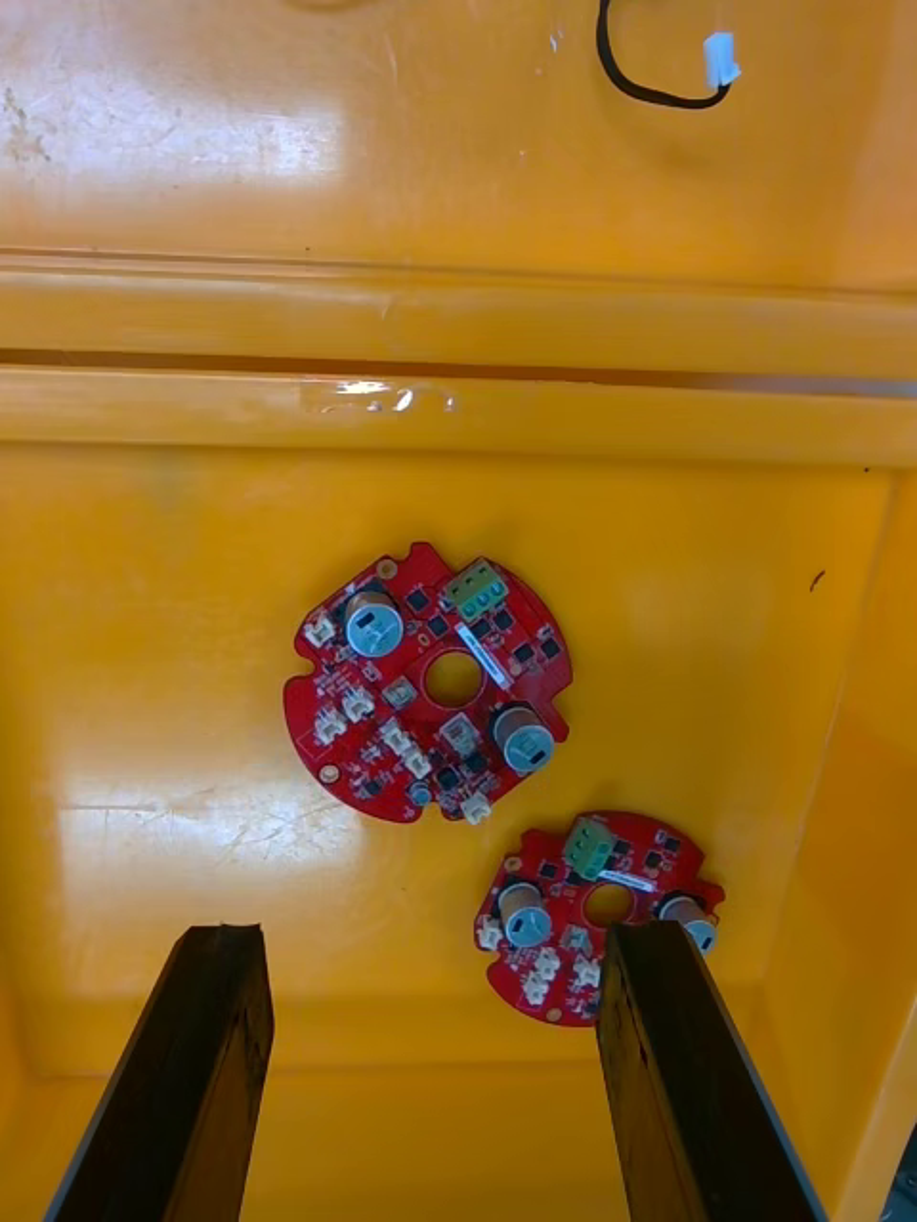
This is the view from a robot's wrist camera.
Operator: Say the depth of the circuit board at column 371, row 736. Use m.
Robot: 0.238
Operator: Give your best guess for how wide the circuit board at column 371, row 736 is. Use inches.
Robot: 3.6
